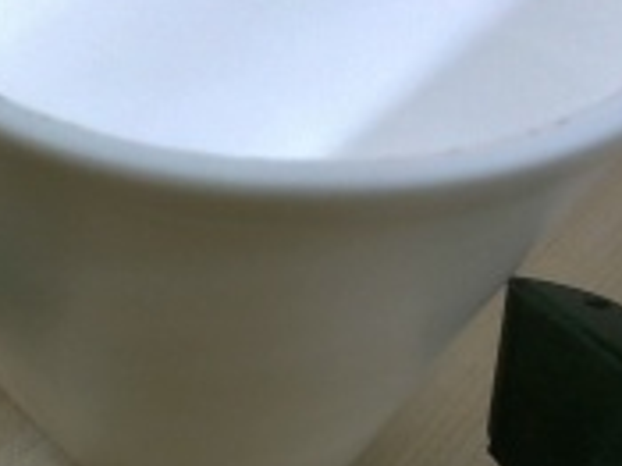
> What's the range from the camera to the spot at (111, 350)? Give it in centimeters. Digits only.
7.3
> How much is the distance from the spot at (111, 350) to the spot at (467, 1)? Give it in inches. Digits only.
6.4
